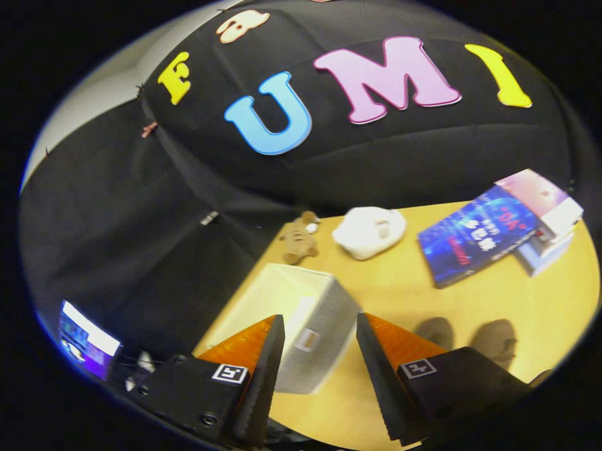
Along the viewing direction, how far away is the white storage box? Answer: 28.7 cm
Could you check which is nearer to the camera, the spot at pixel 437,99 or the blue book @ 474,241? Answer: the blue book @ 474,241
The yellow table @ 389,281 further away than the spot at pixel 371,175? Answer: no
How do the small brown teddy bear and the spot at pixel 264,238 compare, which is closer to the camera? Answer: the small brown teddy bear
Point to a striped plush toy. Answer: striped plush toy not found
